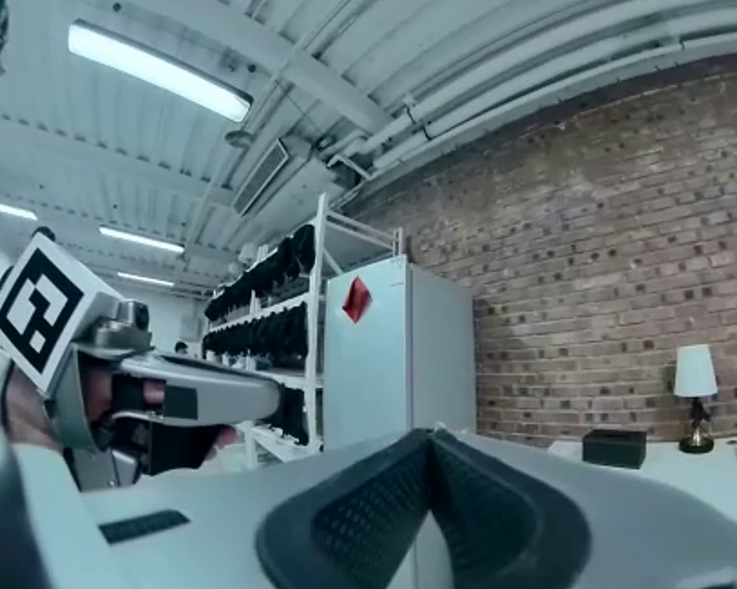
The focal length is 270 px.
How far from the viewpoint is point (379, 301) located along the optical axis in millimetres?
1058

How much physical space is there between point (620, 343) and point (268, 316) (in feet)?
6.131

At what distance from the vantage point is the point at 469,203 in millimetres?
1539

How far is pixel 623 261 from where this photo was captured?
83.9cm

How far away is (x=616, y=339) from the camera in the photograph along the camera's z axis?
2.702 feet

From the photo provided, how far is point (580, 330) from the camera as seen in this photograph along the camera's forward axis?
0.951 m

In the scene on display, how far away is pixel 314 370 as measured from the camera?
129.9cm

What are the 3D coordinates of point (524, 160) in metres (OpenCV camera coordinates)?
(0.849, -0.775, 1.291)

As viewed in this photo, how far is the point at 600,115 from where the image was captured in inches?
37.62

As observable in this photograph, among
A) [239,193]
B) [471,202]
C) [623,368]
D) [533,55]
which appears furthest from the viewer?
[239,193]

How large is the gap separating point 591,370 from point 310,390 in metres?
1.275

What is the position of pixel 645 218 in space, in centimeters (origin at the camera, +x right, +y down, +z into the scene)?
(115.6, -34.1, 77.7)

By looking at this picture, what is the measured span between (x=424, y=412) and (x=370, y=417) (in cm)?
20.9

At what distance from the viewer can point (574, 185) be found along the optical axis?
1.049 meters

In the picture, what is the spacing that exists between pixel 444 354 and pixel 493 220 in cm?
82.8

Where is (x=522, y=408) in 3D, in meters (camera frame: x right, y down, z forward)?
(0.704, 0.547, 1.093)

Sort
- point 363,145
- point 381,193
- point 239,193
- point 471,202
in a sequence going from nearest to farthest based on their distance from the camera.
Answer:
point 471,202 → point 363,145 → point 381,193 → point 239,193

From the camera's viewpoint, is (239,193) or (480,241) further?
(239,193)

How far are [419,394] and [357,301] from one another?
442 mm

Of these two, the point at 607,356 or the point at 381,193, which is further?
the point at 381,193

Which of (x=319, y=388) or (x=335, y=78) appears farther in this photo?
(x=335, y=78)

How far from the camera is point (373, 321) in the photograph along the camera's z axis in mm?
1064

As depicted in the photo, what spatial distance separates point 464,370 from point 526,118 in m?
1.523
